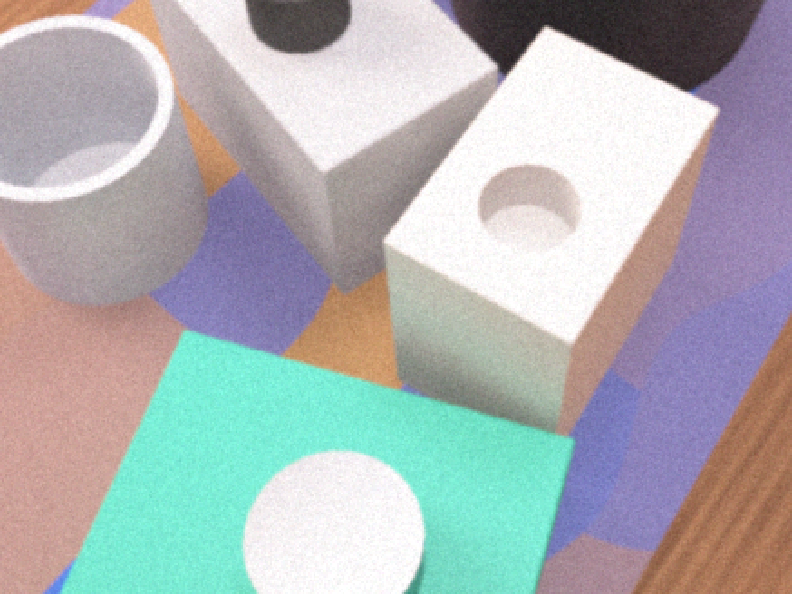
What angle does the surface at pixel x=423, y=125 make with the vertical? 0 deg
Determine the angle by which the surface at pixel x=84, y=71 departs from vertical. 0 deg
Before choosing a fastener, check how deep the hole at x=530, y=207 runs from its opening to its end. 1.7 centimeters
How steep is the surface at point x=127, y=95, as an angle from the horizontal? 90 deg
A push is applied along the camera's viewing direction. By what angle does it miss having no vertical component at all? 62 deg
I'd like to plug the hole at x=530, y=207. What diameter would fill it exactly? 2.2 centimeters
